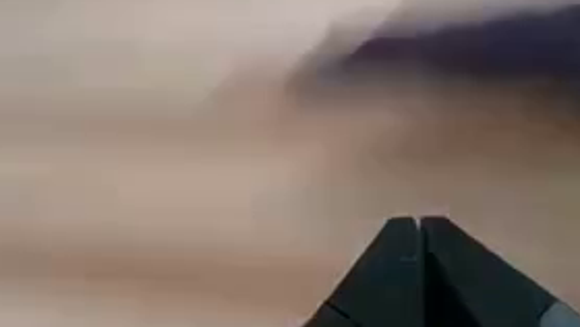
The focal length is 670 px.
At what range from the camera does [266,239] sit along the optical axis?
167mm

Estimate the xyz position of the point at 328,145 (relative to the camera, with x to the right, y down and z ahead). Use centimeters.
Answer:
(1.0, -0.5, 17.0)

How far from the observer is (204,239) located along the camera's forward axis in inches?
6.87

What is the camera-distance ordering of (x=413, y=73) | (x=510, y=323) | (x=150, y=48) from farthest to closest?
(x=150, y=48), (x=413, y=73), (x=510, y=323)

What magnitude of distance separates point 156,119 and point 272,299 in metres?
0.067

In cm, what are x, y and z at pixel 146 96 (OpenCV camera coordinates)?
(-4.2, -2.0, 20.2)

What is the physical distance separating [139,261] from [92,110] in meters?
0.054

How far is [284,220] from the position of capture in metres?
0.167

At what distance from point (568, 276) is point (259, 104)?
9.1 centimetres

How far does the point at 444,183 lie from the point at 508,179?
0.015 metres

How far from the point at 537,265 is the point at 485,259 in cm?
5.9

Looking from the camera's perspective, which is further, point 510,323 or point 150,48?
point 150,48

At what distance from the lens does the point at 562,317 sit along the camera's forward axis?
0.226ft

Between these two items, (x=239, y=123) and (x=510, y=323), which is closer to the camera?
(x=510, y=323)

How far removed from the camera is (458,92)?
6.34 inches

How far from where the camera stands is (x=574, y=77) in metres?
0.150

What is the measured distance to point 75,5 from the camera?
0.763 ft

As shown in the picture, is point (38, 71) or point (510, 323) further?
point (38, 71)

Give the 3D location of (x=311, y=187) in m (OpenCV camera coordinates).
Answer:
(0.006, 0.006, 0.167)

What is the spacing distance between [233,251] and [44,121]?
0.084 meters

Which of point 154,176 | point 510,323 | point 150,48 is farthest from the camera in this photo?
point 150,48

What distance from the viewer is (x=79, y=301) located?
182mm

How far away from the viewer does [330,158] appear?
0.168m
